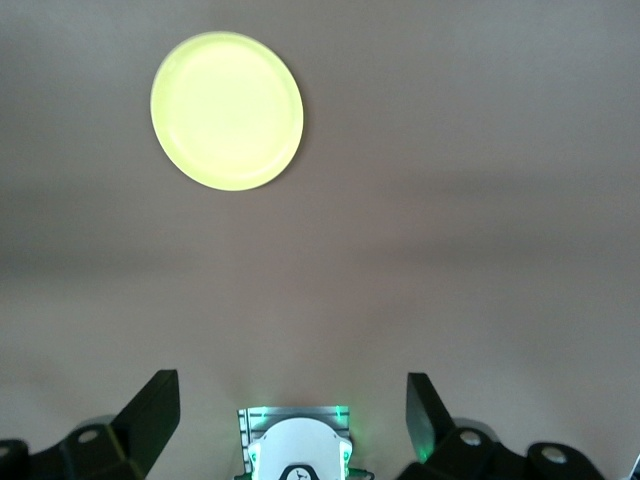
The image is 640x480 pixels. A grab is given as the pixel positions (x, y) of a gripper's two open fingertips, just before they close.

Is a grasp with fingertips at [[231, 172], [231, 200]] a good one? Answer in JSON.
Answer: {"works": true}

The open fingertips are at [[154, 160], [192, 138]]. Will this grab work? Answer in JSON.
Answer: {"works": true}

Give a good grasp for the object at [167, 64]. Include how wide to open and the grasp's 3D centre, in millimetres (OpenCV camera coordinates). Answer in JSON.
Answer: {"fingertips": [[169, 29], [207, 80]], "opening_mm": 67, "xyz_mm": [-158, -220, 455]}

